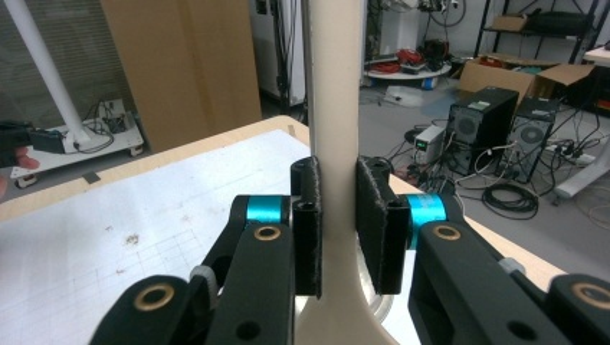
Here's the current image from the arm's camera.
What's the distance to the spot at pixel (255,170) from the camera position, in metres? 0.56
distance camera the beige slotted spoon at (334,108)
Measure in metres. 0.09
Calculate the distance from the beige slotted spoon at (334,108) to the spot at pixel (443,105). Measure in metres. 2.67
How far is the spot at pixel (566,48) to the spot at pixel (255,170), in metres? 2.99
